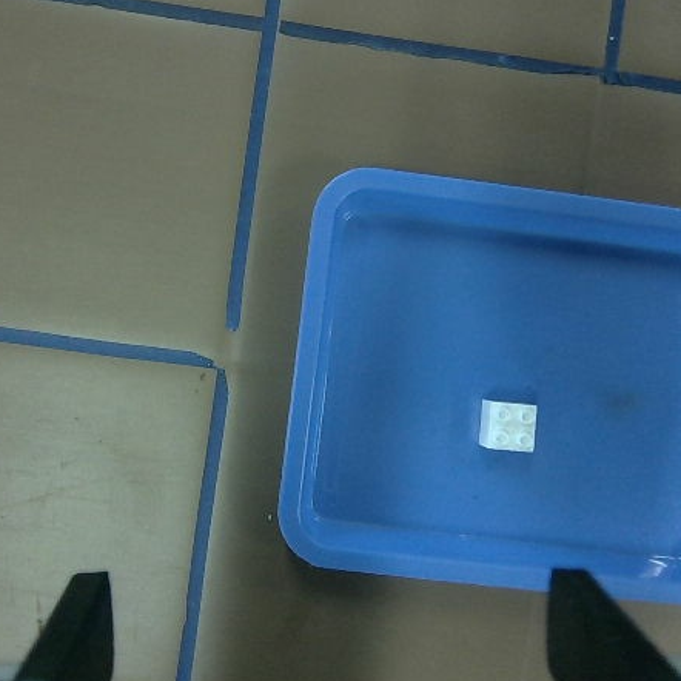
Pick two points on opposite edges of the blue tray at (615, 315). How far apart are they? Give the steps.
Physical size ≈ 24.3 cm
Edges: (516, 585), (560, 193)
Apparent size = √((560 - 516)² + (585 - 193)²) = 394 px
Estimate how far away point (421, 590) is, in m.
0.489
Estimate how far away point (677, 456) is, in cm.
49.7
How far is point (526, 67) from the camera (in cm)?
48.8
